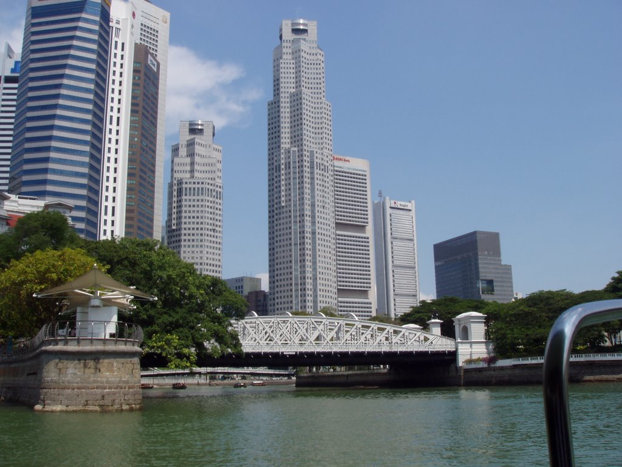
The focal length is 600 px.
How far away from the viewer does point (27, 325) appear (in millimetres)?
41688

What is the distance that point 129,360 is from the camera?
1283 inches

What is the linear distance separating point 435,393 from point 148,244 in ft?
92.5

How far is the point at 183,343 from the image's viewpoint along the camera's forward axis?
4188 cm

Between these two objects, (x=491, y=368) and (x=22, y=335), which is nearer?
(x=22, y=335)

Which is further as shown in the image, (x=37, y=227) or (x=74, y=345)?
(x=37, y=227)

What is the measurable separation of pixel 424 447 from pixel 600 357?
42454mm

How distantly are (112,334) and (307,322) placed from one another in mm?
41306

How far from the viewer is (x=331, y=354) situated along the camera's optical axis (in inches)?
2598

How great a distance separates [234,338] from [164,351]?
10021 mm

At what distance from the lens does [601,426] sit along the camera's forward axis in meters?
24.8

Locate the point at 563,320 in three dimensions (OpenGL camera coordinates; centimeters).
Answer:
(134, -46, -317)

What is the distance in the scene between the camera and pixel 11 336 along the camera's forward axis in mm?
43812

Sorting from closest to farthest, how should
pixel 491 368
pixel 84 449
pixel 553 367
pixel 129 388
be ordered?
pixel 553 367, pixel 84 449, pixel 129 388, pixel 491 368

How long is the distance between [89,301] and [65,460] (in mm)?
16127

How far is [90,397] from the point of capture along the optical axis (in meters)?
30.9

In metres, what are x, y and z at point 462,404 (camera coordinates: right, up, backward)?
(9.72, -10.97, -38.31)

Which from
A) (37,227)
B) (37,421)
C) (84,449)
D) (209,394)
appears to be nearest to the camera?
(84,449)

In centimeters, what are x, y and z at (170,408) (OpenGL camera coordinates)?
(-907, -1130, -3850)

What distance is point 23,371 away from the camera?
121 feet

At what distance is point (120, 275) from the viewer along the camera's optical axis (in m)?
44.8

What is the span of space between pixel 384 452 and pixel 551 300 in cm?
5537

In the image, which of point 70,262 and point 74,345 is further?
point 70,262
